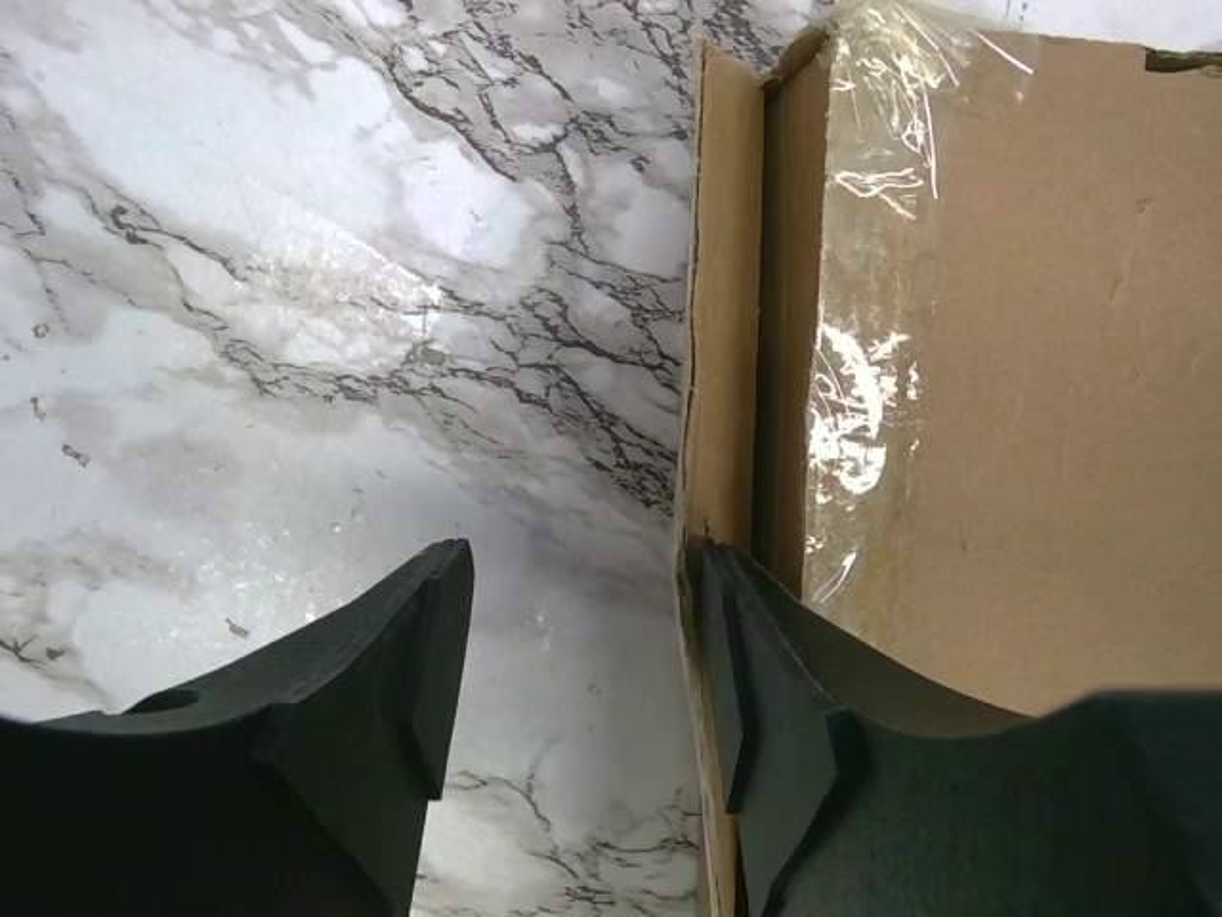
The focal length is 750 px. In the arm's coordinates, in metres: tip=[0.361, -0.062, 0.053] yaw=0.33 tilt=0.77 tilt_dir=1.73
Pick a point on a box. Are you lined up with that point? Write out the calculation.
Box: pixel (1033, 535)
Going straight down, the gripper lands at: (563, 522)
Gap right in the picture ≈ 0.086 m
Gap up in the picture ≈ 0.005 m
Picture right, in the arm's axes = (cos(yaw), sin(yaw)) = (cos(0.33), sin(0.33)) = (0.946, 0.324)
Picture up, in the arm's axes = (-sin(yaw), cos(yaw)) = (-0.324, 0.946)
Move = gap right × picture right + gap up × picture up = 0.086 × (0.946, 0.324) + 0.005 × (-0.324, 0.946) = (0.080, 0.033) m
Target = tip + move = (0.361, -0.062) + (0.080, 0.033) = (0.441, -0.029) m
Distance to move = √(0.080² + 0.033²) = 0.087 m
Lined up (within 0.02 m)? 0.087 ≥ 0.02, so no
